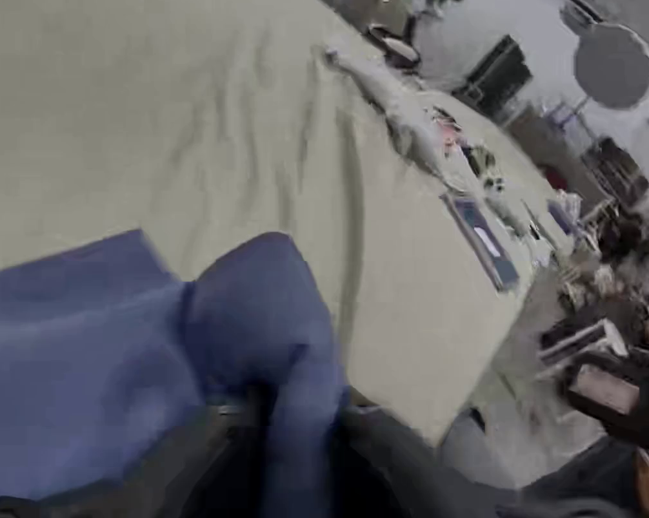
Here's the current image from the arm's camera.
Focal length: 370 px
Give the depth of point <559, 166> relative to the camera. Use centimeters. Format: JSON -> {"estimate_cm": 285.9}
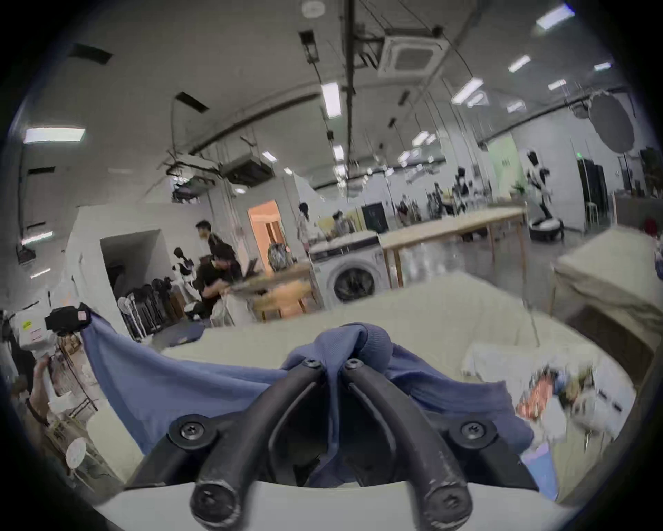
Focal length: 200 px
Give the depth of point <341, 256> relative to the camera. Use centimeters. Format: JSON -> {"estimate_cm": 156.4}
